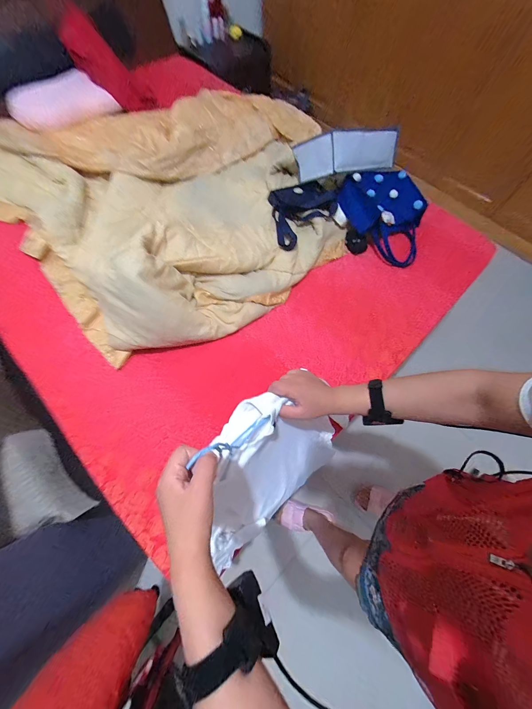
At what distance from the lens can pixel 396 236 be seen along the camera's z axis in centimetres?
101.8

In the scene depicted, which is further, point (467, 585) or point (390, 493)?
point (390, 493)

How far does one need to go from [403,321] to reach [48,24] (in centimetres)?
189.0

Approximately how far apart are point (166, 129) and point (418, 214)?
1106mm

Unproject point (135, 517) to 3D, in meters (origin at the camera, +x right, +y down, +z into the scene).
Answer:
(-0.310, 0.388, 0.621)

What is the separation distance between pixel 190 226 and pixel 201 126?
63.4 centimetres

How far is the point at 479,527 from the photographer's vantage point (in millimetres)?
321

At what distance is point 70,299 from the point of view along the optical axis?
2.852 ft

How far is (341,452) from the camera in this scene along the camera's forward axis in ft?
3.844

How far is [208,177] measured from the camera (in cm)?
110.1

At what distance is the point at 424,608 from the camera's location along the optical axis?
0.380 meters

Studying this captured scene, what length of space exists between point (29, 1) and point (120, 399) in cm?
166.0

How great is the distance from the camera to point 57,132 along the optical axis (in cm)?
112.4

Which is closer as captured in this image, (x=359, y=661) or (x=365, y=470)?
(x=359, y=661)

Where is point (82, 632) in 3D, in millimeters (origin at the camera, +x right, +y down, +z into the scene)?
(-345, 523, 493)

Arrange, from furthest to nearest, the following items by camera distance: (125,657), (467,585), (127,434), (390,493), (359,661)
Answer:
(390,493) > (359,661) > (127,434) > (125,657) > (467,585)

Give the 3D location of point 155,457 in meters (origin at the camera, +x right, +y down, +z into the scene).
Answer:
(-0.288, 0.269, 0.681)

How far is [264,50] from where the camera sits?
76.72 inches

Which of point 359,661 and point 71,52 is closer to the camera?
point 359,661

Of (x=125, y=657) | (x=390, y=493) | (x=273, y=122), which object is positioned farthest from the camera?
(x=273, y=122)

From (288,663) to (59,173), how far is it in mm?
1899

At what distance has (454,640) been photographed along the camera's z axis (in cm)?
31.4

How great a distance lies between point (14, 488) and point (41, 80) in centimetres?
172.9
